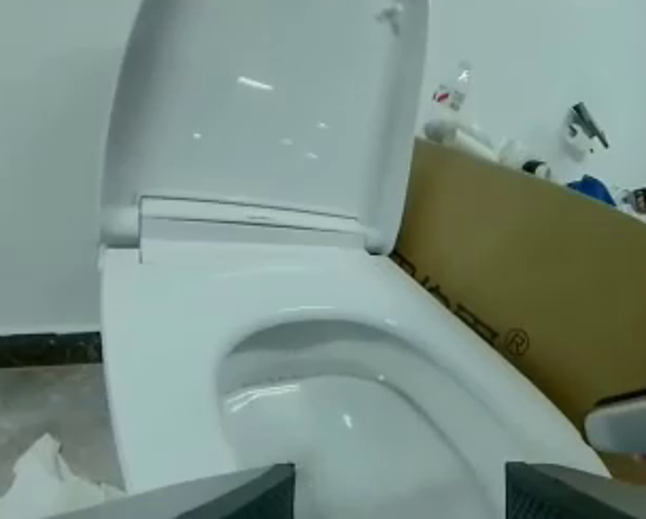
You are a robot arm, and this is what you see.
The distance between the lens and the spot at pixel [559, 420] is 219 mm.
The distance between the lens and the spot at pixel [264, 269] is 369 mm.
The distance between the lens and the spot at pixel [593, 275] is 256 mm.
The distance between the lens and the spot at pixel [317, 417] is 420 mm.
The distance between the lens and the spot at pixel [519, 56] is 786 mm.
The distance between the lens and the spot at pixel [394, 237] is 491 mm.
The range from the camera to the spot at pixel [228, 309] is 298 mm.
